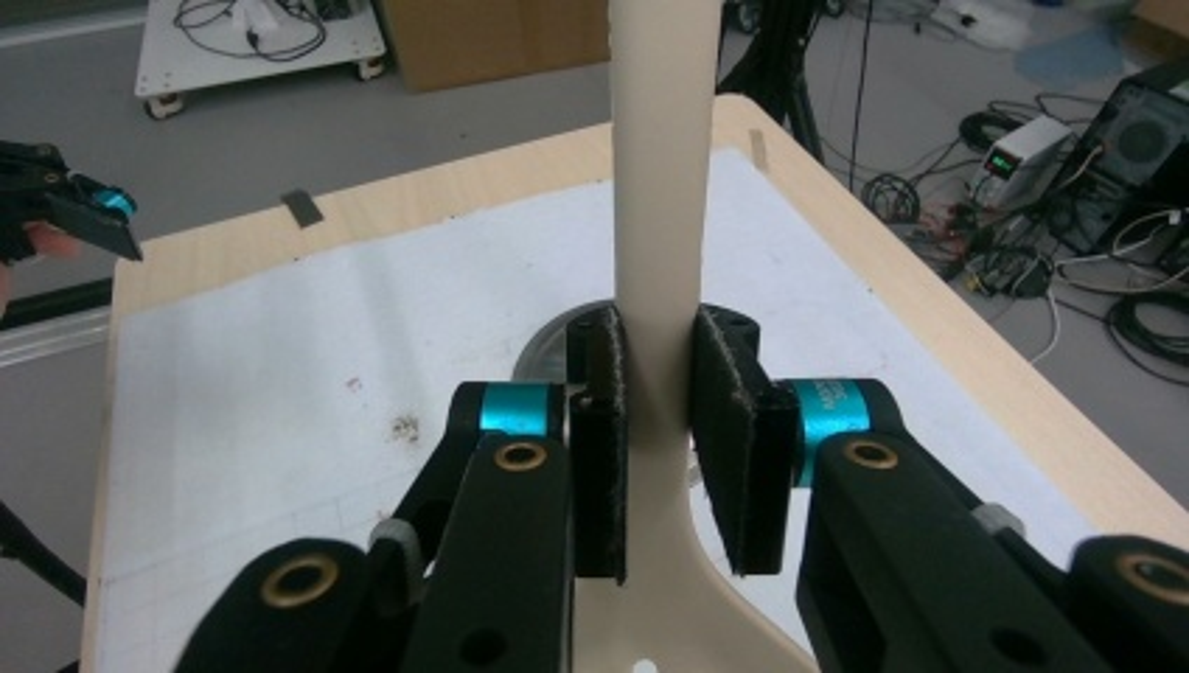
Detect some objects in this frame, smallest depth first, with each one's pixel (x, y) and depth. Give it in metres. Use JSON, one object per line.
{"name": "black electronic device", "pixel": [1131, 164], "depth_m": 1.257}
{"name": "black tripod", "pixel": [769, 74], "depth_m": 1.328}
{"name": "black electronic device", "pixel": [1176, 256], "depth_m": 1.331}
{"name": "white wheeled cart", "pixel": [175, 63], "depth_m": 1.701}
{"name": "cardboard box", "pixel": [438, 43], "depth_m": 1.732}

